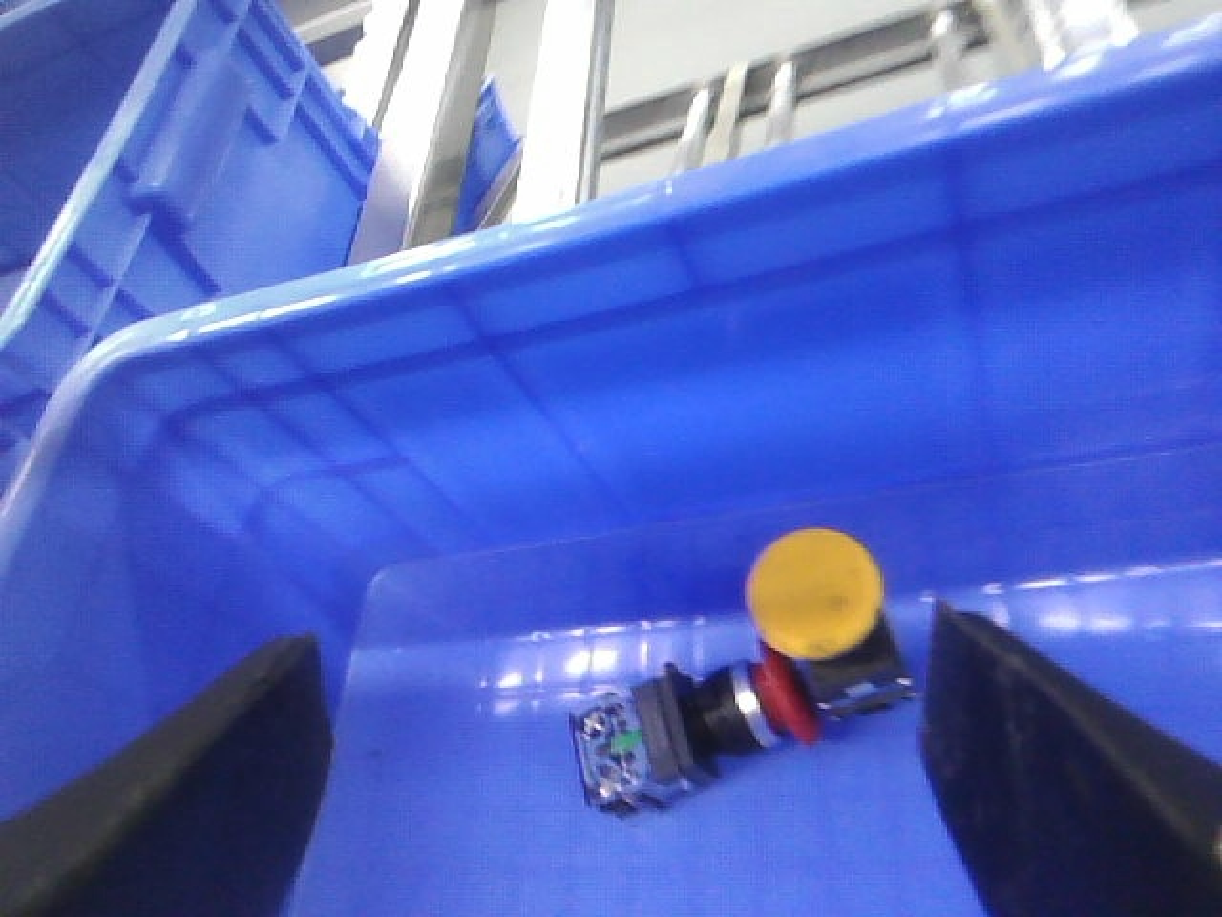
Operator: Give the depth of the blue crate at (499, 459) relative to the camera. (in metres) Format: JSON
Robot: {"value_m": 0.34}
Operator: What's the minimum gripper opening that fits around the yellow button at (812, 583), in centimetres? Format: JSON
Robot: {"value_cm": 4}
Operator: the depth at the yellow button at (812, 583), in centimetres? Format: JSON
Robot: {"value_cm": 26}
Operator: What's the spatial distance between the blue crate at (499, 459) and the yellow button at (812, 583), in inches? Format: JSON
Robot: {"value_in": 5}
